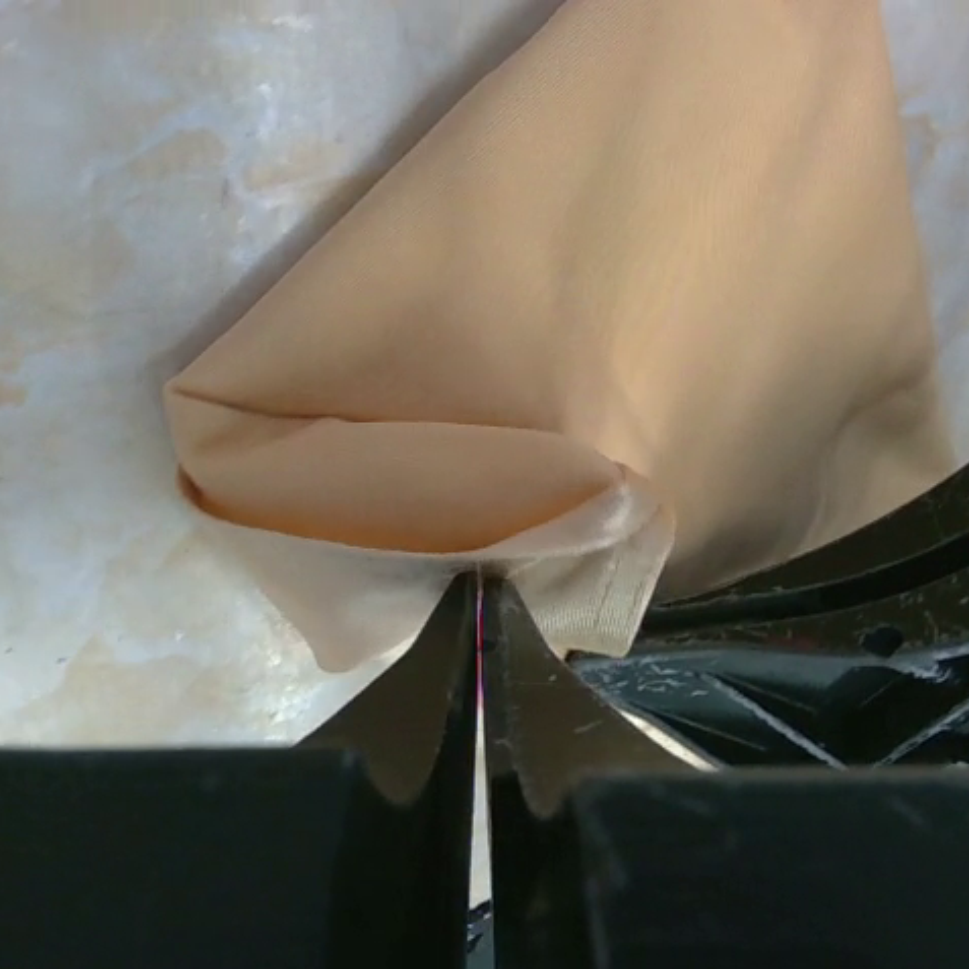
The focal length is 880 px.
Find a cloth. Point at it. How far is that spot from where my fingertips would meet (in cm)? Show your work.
Where the fingertips would meet: pixel (481, 602), depth ≈ 14.9 cm
Cloth: pixel (571, 380), depth ≈ 19.5 cm
Forward = object depth - fingertip depth = 19.5 - 14.9 = 4.6 cm
Right of the fingertips ≈ 2.0 cm
Down from the fingertips ≈ -4.3 cm
Distance = √(forward² + right² + down²) = √(4.6² + 2.0² + (-4.3)²) = 6.6 cm
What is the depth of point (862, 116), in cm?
20.9
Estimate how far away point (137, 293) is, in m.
0.14
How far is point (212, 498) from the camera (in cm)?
15.6
